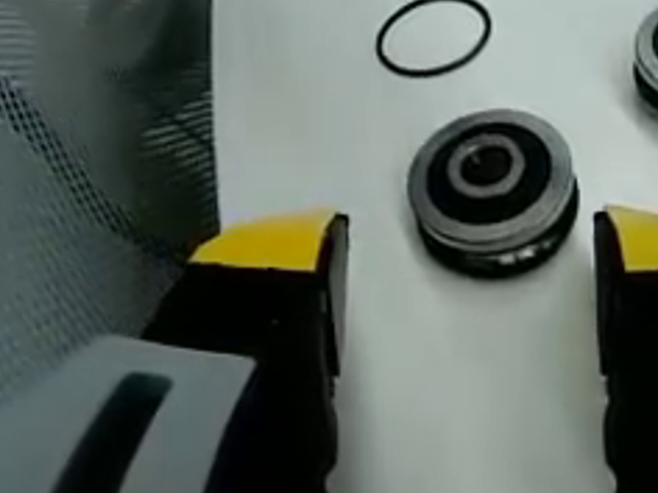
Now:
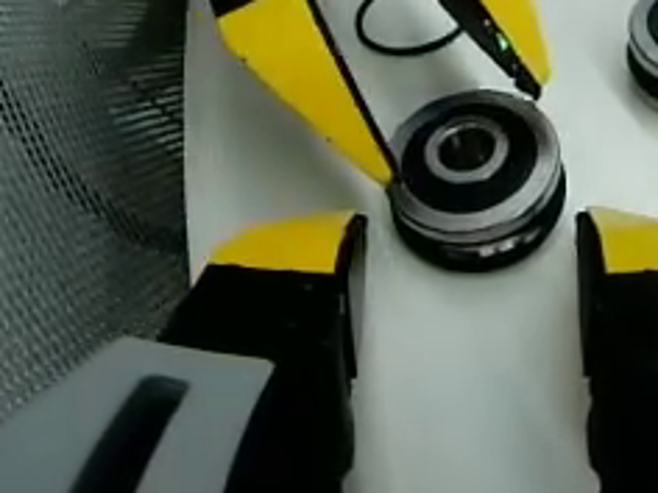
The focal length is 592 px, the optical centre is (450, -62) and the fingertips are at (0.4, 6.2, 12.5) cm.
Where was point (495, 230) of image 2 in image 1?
[514, 240]
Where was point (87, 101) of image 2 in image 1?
[110, 121]
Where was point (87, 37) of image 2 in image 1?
[108, 60]
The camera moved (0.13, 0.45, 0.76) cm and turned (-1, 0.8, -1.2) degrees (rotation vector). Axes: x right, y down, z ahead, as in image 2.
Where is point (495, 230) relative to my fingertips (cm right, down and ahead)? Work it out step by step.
Same point in image 1: (514, 240)
Lens distortion: too large to triangulate
Estimated depth: about 11.4 cm
Right of the camera: about 1.0 cm
Down from the camera: about 6.2 cm
From the fingertips = (right, down, depth) - fingertips = (1.0, 6.2, 11.4) - (0.4, 6.2, 12.5) = (0.6, 0.0, -1.1) cm
Between the fingers? yes
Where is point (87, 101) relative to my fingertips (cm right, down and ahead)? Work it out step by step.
Same point in image 1: (110, 121)
Lens distortion: too large to triangulate
Estimated depth: about 18.2 cm
Right of the camera: about -13.3 cm
Down from the camera: about 6.0 cm
From the fingertips = (right, down, depth) - fingertips = (-13.3, 6.0, 18.2) - (0.4, 6.2, 12.5) = (-13.7, -0.2, 5.7) cm
Between the fingers? no
